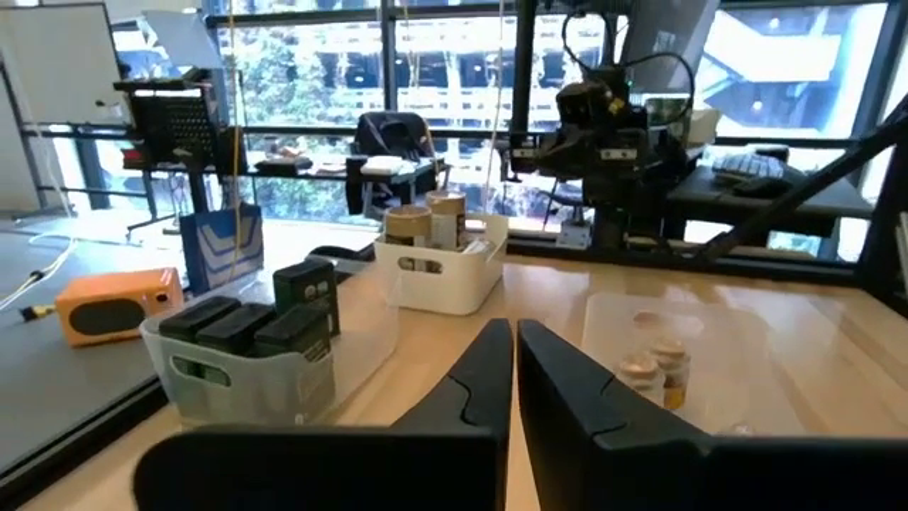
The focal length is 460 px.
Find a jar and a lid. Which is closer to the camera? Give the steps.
Jar: at (670, 352), depth ≈ 35.5 cm
Lid: at (407, 219), depth ≈ 53.8 cm
Compare the depths: 35.5 < 53.8
Closer: jar
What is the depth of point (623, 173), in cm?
55.1
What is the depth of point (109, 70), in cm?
325.5
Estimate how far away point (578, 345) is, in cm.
48.3
